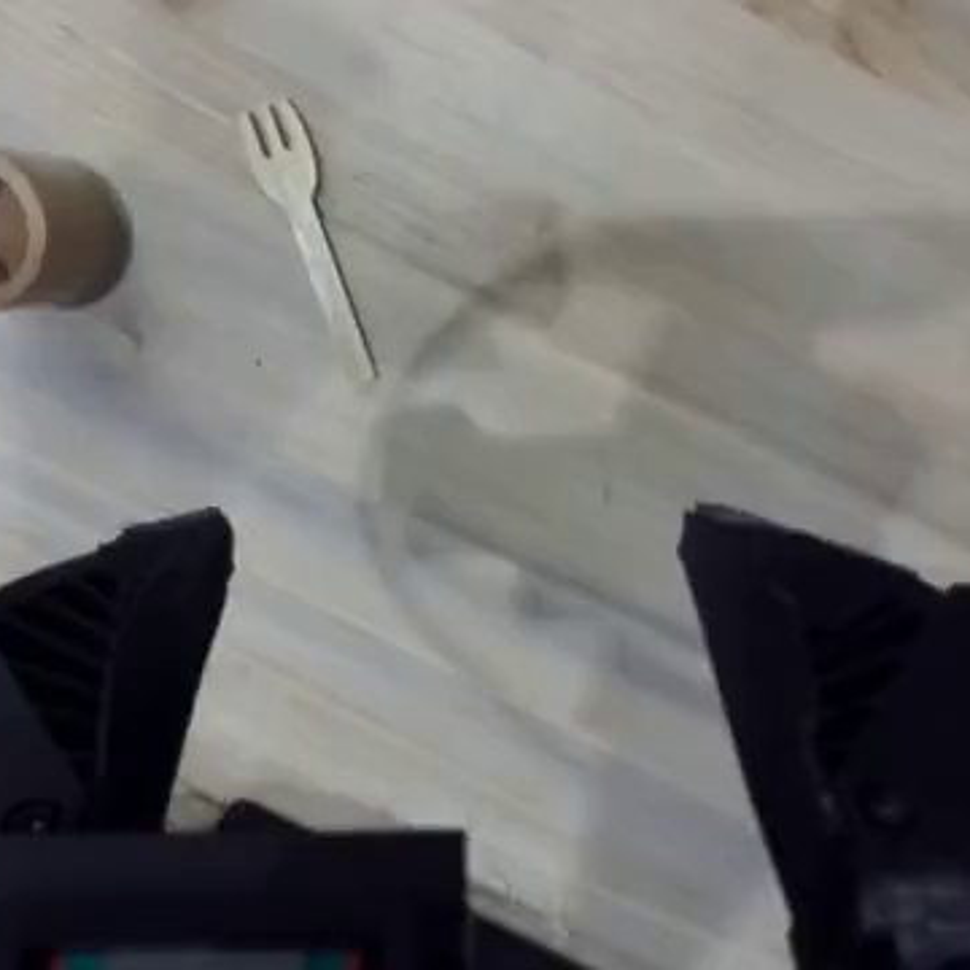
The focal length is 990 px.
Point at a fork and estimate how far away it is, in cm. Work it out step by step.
Pixel: (273, 130)
Edges: (263, 105), (366, 380)
Apparent span = sqrt((366 - 263)^2 + (380 - 105)^2) = 294 px
Real span ≈ 11.2 cm
Distance = focal length * real span / apparent span = 990 * 11.2 / 294 = 37.7 cm
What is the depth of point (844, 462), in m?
0.388
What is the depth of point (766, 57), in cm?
36.0
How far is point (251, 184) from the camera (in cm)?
38.5
